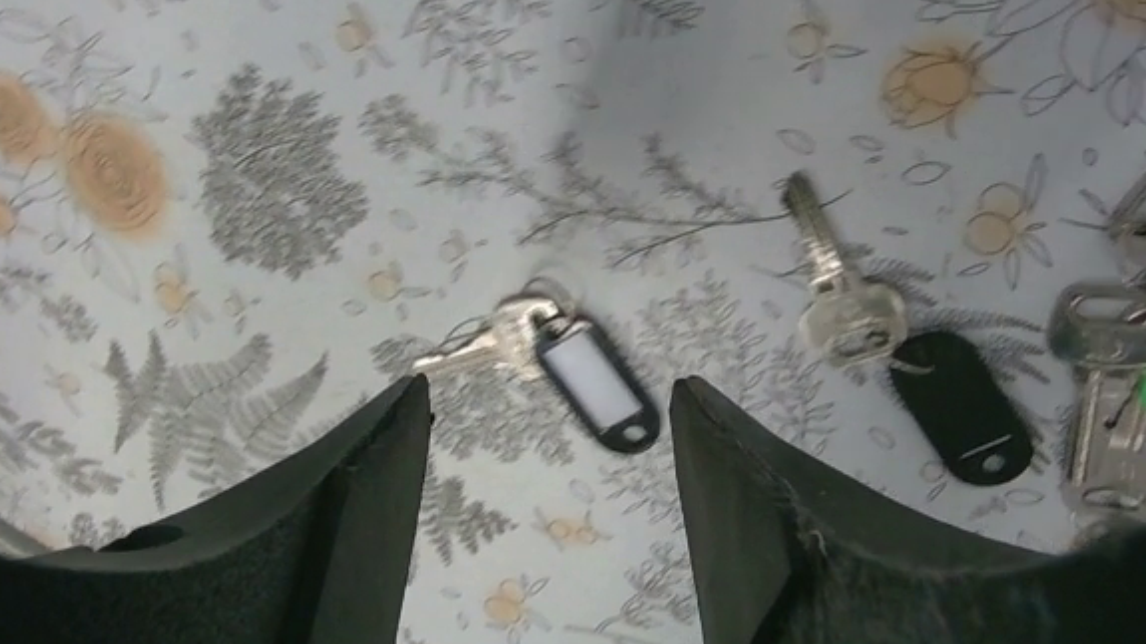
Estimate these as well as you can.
Quick check: width of the black oval plastic key tag at pixel (x=943, y=383), in inches?

About 0.8 inches.

distance from camera to the black oval plastic key tag at pixel (x=943, y=383), in inches?

About 7.8 inches.

